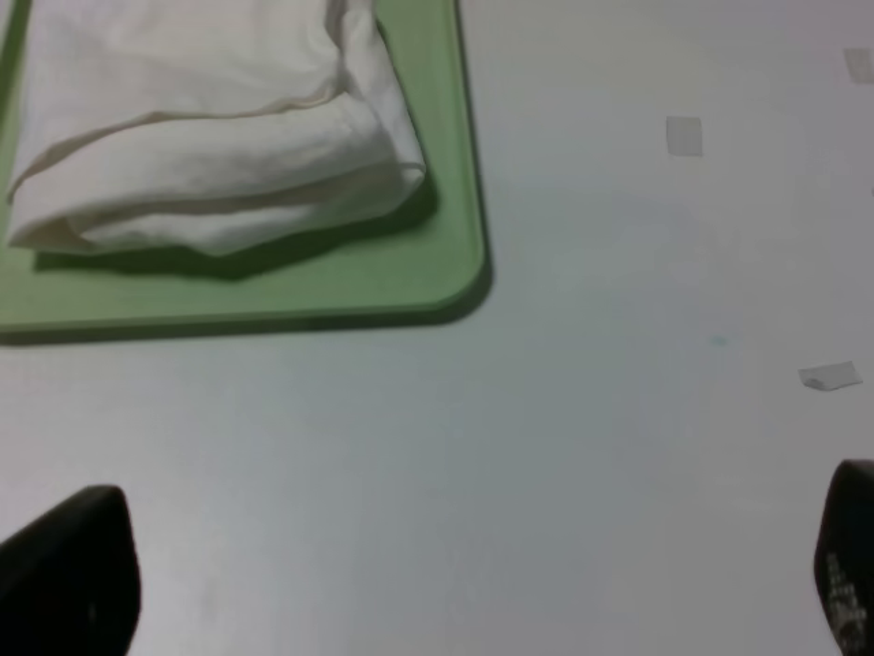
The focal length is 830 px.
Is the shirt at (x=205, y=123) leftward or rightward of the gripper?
Left for the shirt at (x=205, y=123).

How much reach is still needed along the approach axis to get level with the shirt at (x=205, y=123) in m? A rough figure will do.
Looks like 0.29 metres.

